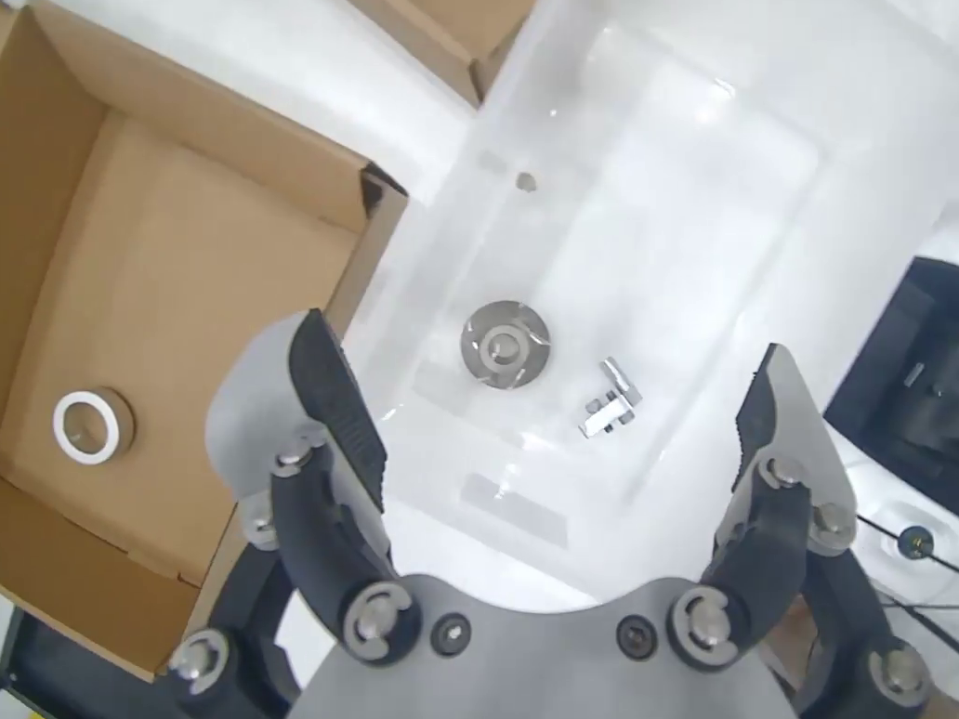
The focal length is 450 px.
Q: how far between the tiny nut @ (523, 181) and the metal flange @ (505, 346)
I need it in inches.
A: ~4.1 inches
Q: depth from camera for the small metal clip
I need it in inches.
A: ~10.9 inches
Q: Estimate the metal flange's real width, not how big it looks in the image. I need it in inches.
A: ~2.2 inches
